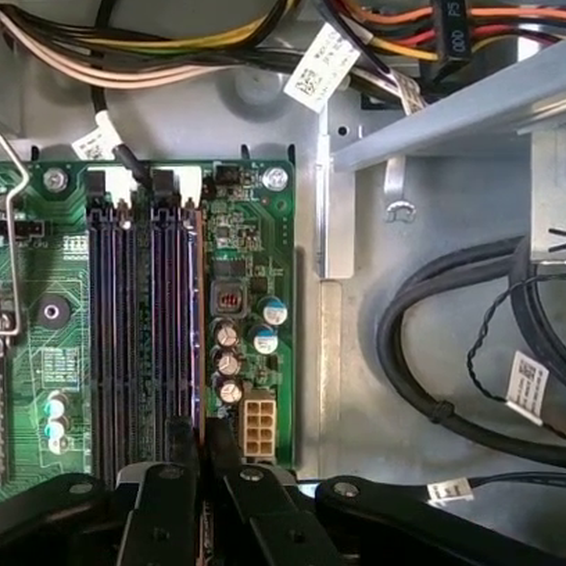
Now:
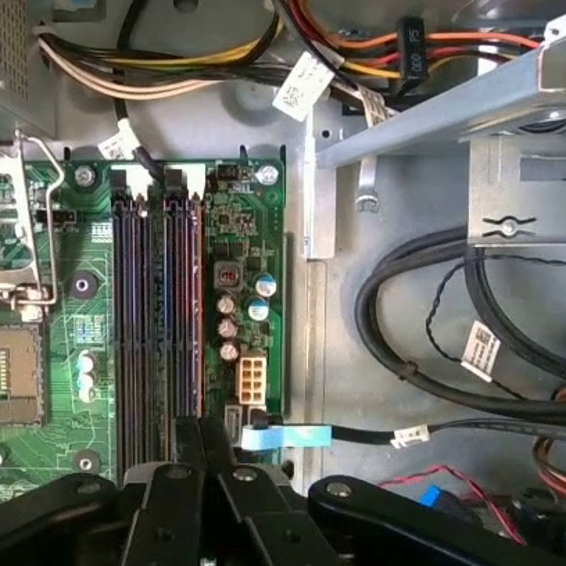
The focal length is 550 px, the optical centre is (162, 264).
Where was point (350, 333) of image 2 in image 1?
[371, 367]
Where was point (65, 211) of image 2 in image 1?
[32, 222]
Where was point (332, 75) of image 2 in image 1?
[357, 55]
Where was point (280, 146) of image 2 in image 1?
[289, 145]
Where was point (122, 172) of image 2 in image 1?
[100, 174]
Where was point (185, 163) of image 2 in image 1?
[176, 164]
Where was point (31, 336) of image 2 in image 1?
out of view
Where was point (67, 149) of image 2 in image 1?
[35, 148]
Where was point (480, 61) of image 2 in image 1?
[527, 44]
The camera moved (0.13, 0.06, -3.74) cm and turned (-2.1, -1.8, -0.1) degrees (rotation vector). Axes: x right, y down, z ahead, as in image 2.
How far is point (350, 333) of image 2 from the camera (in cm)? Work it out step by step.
Same point in image 1: (371, 367)
Lens distortion: small
Corrected for the turn = (371, 367) rotated by (2.1, 1.8, 0.1) degrees = (389, 348)
Parallax in x = 389 - 350 = 39 px
Pixels from centre = 389 - 162 = 227 px
Depth = (focal length · move right - pixels from centre · move ahead) / parallax = (550 · 0.13 - 227 · (-3.74)) / 39 = (71.5 - (-848.98)) / 39 = 920.48 / 39 = 23.6 cm
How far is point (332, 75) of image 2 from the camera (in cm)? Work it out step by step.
Same point in image 1: (357, 55)
Lens distortion: small
Corrected for the turn = (357, 55) rotated by (2.1, 1.8, 0.1) degrees = (380, 29)
Parallax in x = 380 - 332 = 48 px
Pixels from centre = 380 - 162 = 218 px
Depth = (focal length · move right - pixels from centre · move ahead) / parallax = (550 · 0.13 - 218 · (-3.74)) / 48 = (71.5 - (-815.32)) / 48 = 886.82 / 48 = 18.5 cm
